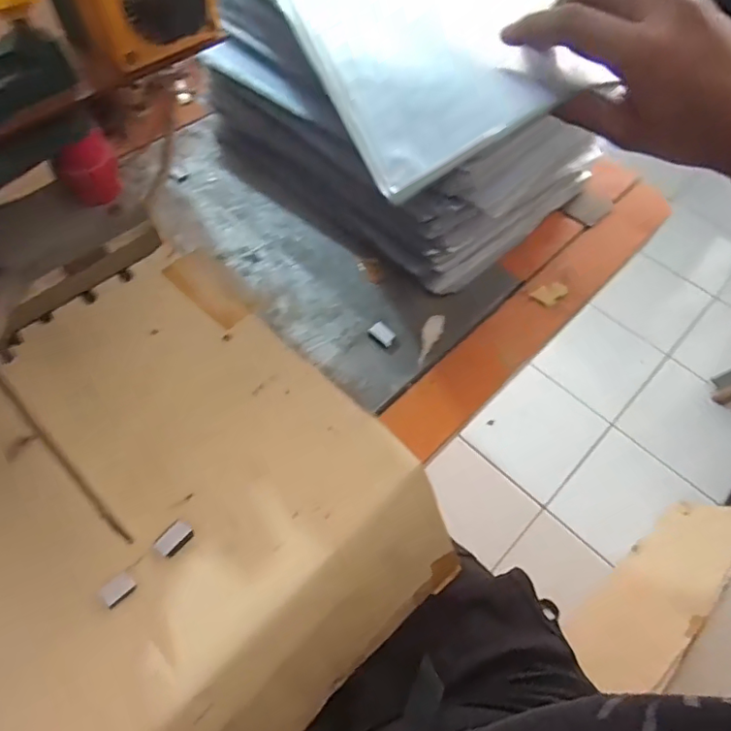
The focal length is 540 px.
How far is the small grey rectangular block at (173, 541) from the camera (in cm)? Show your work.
Edge pixels: (159, 553), (188, 524)
Physical size ≈ 2.7 cm
Size in the image = √((188 − 159)² + (553 − 524)²) = 41 px
Distance from the camera = focal length × physical size / size in the image = 540 × 2.7 / 41 = 35.6 cm
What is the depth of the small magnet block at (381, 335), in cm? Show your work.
Edge pixels: (371, 325), (393, 344)
Physical size ≈ 2.4 cm
Size in the image = √((393 − 371)² + (344 − 325)²) = 29 px
Distance from the camera = focal length × physical size / size in the image = 540 × 2.4 / 29 = 44.7 cm
